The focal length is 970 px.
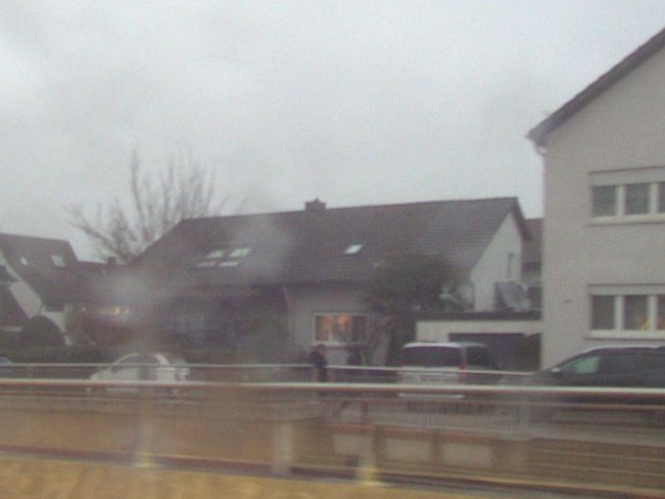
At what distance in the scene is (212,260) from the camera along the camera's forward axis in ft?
67.9

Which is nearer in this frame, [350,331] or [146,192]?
[146,192]

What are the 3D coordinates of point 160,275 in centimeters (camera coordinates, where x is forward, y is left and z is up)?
(2089, 377, -54)

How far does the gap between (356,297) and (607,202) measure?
15435mm

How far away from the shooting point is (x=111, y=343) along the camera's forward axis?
33.8 meters

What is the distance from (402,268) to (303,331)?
718 centimetres

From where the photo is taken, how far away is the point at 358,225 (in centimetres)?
4383

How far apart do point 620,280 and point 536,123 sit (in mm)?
4340

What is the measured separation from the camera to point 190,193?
72.5ft

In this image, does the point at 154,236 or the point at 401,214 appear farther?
the point at 401,214

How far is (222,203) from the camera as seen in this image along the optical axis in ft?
66.9

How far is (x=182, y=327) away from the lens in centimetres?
4516

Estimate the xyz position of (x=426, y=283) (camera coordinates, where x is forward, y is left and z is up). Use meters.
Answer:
(34.44, -3.20, -1.19)

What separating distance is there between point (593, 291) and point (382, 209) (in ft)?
67.6

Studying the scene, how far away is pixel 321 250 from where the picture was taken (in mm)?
42423

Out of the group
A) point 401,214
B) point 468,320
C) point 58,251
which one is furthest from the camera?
point 58,251

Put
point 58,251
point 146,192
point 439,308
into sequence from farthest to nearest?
1. point 58,251
2. point 439,308
3. point 146,192

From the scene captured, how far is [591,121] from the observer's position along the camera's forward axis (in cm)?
2559

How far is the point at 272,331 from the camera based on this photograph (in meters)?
38.9

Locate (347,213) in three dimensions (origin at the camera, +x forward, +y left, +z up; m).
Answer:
(45.57, -0.57, 1.58)

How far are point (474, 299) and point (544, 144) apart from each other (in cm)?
1347

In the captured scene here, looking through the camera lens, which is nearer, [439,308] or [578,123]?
[578,123]

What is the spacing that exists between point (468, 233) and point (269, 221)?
10.9 m
